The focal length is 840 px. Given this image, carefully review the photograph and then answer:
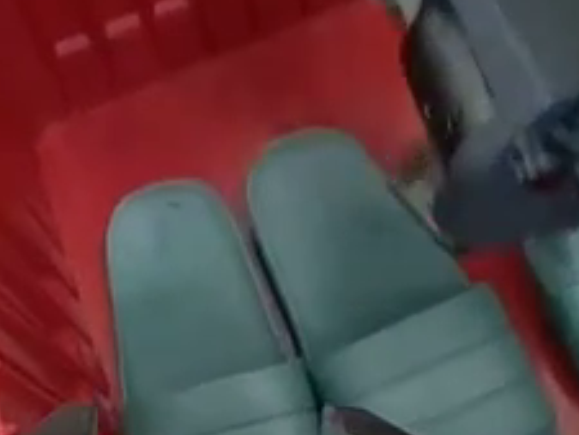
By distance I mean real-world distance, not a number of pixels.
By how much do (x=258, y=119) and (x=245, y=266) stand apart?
10.7 cm

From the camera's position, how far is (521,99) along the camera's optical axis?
0.281 metres

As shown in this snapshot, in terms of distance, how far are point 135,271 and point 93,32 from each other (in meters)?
0.137

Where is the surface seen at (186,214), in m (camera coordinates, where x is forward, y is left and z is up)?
(0.460, 0.058, 0.001)

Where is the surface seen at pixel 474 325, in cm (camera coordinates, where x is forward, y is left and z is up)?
(39.7, -8.3, -5.0)

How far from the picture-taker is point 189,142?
50.8cm

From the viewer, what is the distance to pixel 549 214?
1.065 feet

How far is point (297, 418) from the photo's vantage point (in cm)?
39.6

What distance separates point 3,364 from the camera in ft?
0.923

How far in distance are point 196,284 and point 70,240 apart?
0.287 feet

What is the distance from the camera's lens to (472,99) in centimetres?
29.8

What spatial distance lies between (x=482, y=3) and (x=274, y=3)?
240mm

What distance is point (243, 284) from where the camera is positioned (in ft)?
1.446

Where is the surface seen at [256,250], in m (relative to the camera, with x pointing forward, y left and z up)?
(0.456, 0.019, -0.019)

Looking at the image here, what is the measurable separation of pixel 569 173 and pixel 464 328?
0.113m

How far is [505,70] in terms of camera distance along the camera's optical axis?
28.4cm

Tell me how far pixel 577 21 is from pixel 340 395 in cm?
19.5

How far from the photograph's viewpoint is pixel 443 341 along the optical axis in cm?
39.6
